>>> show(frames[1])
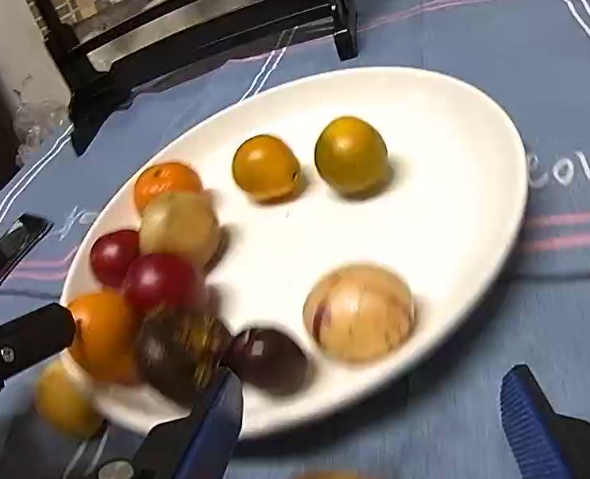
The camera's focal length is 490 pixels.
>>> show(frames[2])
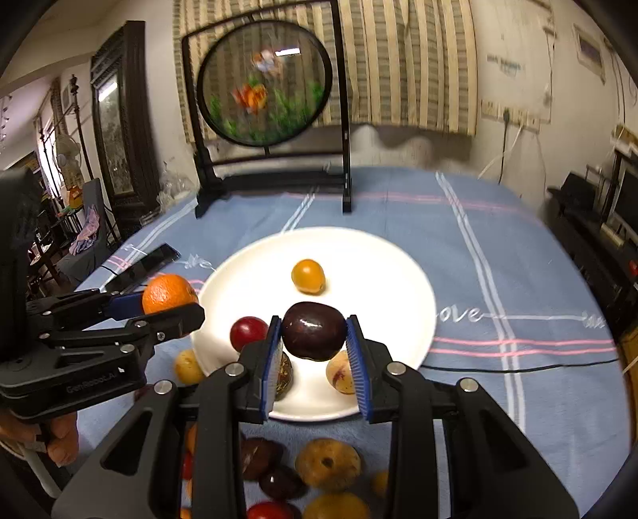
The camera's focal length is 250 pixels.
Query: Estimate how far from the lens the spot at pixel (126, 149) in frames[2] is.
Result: 107.2 centimeters
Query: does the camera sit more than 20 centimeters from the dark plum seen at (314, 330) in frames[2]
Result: no
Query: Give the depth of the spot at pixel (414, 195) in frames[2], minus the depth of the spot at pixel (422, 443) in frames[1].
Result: 31.4 centimeters
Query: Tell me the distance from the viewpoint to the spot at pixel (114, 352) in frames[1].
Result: 19.3 centimeters
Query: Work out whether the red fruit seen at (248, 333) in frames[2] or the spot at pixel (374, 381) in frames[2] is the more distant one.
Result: the red fruit seen at (248, 333) in frames[2]
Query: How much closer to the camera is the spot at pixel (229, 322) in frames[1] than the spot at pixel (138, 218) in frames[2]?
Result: 113.0 centimeters
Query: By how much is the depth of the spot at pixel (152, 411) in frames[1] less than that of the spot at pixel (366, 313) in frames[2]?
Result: 7.3 centimeters
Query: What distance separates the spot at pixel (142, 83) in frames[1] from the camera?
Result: 56.0 centimeters
